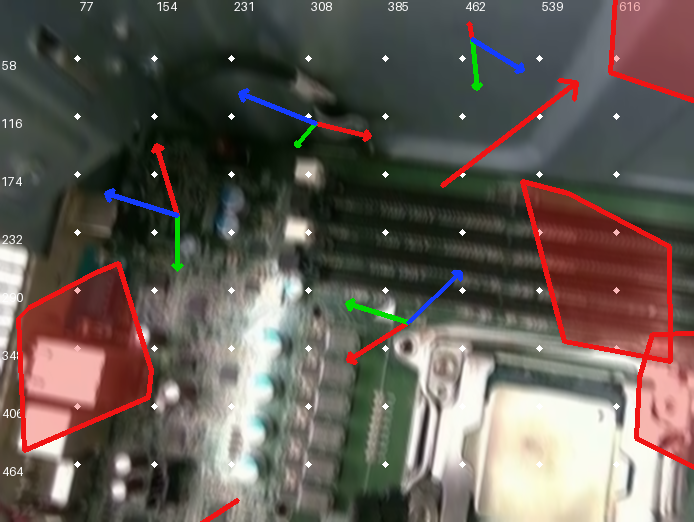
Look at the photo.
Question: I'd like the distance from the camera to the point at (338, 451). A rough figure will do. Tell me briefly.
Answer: Around 19 cm.

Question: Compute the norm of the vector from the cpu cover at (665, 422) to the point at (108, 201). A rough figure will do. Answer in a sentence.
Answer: I'd say 19 cm.

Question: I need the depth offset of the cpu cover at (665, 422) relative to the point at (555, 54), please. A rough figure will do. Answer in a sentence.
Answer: The gap is 4 cm.

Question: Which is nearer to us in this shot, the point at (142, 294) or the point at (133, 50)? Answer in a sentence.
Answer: It's the point at (133, 50).

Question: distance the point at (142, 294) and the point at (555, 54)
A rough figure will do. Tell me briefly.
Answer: 15 cm or so.

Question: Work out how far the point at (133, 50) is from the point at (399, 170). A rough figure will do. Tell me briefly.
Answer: 9 cm

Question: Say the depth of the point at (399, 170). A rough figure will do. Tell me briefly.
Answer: About 20 cm.

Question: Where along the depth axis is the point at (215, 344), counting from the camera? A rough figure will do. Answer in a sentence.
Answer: The depth is 20 cm.

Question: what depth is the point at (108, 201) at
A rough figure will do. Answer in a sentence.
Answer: The depth is 19 cm.

